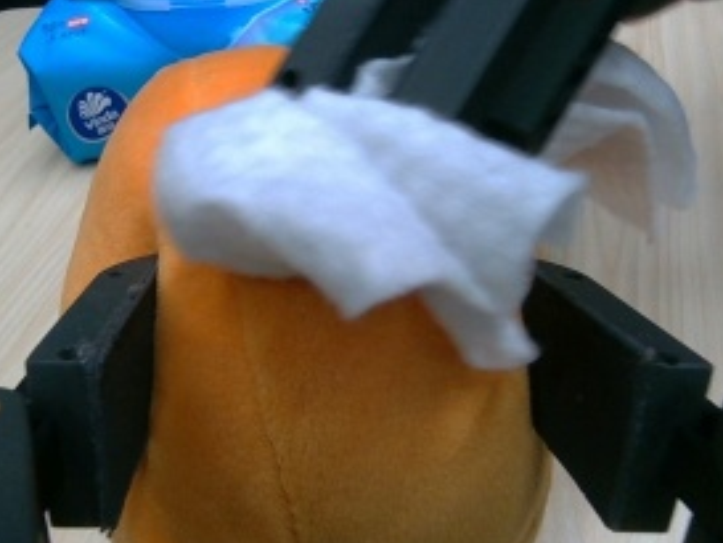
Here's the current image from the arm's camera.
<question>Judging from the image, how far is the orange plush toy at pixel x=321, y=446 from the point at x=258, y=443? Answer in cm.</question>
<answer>0.8 cm</answer>
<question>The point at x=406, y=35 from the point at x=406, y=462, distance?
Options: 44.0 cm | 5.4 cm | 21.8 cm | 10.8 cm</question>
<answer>5.4 cm</answer>
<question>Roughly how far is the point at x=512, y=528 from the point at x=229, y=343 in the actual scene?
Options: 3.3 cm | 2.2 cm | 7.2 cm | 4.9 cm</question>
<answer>4.9 cm</answer>
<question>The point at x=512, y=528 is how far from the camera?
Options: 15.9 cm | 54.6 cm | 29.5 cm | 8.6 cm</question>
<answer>8.6 cm</answer>
